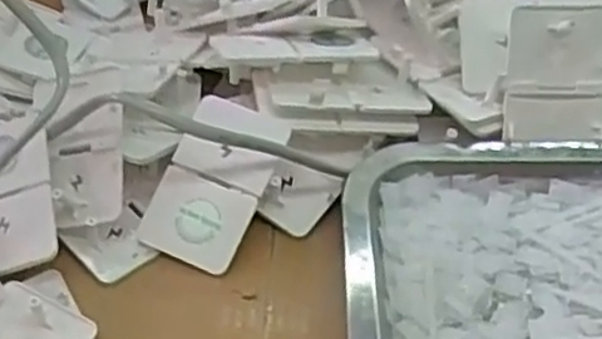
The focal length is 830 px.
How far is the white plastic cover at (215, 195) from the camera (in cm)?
42.6
